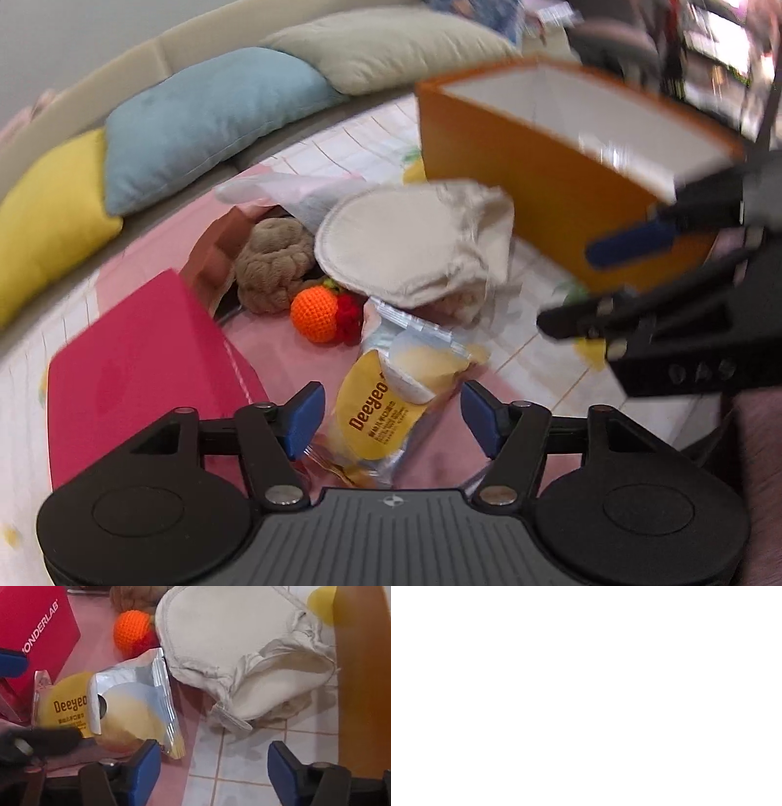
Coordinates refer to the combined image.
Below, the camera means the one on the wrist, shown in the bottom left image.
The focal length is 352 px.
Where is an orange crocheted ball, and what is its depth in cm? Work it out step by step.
Location: (133, 627)
Opposite edges: (113, 638), (155, 629)
Size in pixels = sqrt((155 - 113)**2 + (638 - 629)**2) = 43 px
Real size ~ 3.8 cm
Depth = focal length * real size / size in pixels = 352 * 3.8 / 43 = 31.1 cm
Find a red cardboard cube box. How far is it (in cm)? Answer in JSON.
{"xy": [2, 594], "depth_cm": 21.2}
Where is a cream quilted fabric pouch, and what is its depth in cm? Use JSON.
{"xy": [243, 641], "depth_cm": 28.9}
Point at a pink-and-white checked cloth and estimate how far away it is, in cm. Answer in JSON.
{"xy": [253, 771], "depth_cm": 25.3}
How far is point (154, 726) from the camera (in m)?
0.24
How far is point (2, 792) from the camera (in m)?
0.07
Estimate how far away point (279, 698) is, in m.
0.25
